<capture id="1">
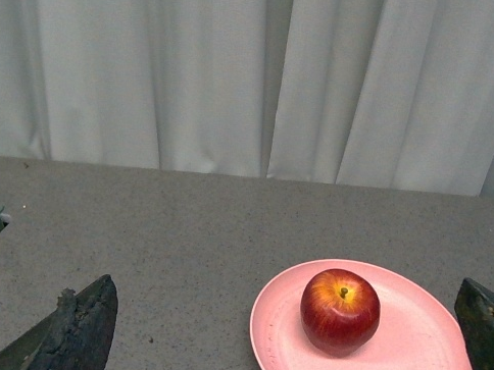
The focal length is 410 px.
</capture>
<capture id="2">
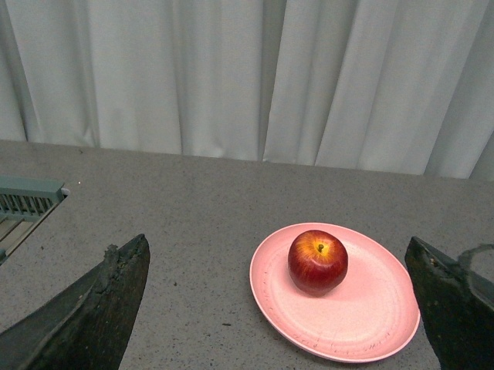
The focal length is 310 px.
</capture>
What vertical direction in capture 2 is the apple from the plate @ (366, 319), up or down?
up

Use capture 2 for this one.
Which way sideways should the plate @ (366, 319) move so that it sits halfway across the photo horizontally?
left

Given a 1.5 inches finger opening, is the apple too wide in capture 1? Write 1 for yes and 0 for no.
1

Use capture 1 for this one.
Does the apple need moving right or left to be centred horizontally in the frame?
left

